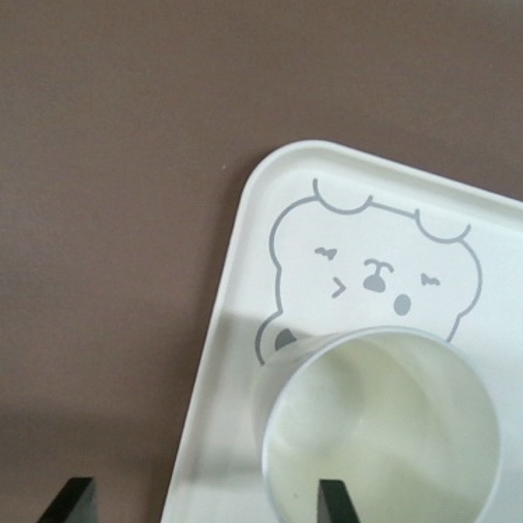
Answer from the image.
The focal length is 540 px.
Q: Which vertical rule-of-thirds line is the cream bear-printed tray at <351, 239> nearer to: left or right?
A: Right
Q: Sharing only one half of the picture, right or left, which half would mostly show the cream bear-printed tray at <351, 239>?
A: Right
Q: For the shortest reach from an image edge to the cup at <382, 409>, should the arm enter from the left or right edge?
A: Right
